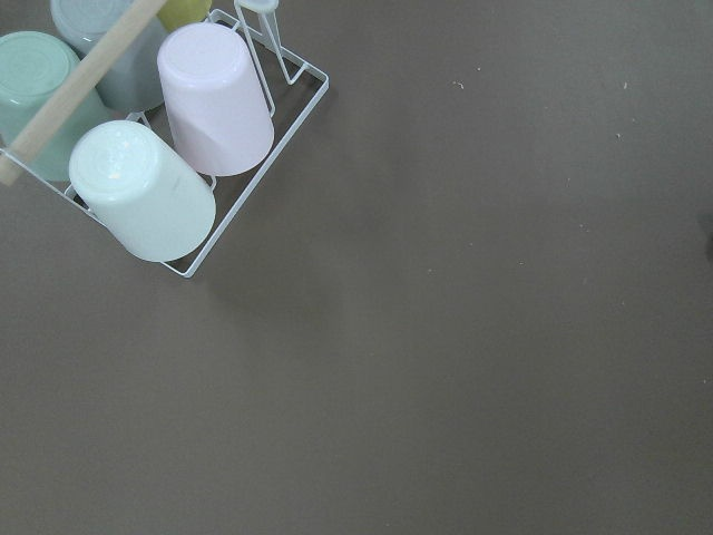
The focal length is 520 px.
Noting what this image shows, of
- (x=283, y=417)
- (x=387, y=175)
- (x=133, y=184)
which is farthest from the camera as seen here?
(x=387, y=175)

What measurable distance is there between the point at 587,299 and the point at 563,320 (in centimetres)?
3.1

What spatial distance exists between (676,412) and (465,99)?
344mm

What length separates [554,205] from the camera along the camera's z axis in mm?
486

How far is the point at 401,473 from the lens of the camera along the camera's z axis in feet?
1.43

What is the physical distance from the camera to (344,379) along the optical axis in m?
0.45

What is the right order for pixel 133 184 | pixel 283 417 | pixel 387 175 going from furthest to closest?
pixel 387 175 → pixel 283 417 → pixel 133 184

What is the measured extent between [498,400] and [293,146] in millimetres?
296

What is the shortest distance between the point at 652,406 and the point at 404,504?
0.765ft

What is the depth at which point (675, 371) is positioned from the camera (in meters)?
0.46

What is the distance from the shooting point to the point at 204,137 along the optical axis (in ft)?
1.16

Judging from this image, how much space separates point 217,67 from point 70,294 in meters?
0.26

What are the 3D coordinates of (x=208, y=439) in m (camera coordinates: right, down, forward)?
(-0.124, 0.142, 0.434)

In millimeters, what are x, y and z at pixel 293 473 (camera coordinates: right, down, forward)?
(-53, 169, 431)

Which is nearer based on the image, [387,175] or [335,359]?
[335,359]

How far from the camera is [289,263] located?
0.47 metres

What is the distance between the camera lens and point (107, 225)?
0.34 metres

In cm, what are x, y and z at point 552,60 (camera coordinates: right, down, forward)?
(19.4, -20.9, 51.6)

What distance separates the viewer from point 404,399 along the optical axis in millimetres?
447

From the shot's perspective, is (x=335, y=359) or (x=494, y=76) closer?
(x=335, y=359)

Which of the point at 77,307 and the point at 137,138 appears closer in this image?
the point at 137,138

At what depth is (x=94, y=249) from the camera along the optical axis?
46.1cm

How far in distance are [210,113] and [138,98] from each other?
93mm
